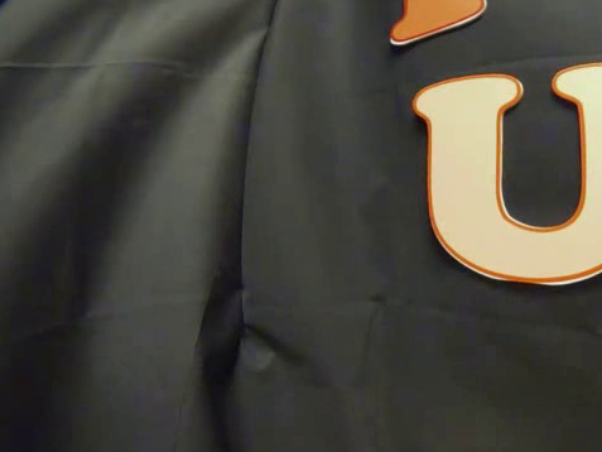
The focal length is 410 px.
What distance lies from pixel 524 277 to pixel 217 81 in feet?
2.025

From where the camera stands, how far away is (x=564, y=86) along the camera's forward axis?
1.350 ft

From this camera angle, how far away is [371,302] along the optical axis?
2.139 ft

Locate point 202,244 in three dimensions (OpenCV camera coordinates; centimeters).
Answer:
(-15.5, 2.5, 62.0)

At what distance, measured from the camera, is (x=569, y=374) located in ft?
1.283

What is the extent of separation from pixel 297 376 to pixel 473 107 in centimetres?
54.7

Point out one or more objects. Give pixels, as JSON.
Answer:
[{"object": "black cloth wall", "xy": [85, 259]}]

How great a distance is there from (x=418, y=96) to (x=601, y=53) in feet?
0.938

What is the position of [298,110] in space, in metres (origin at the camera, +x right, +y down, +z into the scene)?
(-0.020, -0.226, 0.690)

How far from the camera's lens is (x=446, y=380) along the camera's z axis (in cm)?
53.4

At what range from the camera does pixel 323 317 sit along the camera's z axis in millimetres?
639

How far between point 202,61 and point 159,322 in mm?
481

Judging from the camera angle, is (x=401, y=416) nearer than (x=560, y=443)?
No

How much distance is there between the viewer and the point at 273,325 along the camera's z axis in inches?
25.29

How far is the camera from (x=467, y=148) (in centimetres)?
52.9

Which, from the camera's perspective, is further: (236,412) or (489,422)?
(236,412)

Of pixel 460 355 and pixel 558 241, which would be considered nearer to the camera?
pixel 558 241

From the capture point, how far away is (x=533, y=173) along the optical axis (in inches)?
17.69
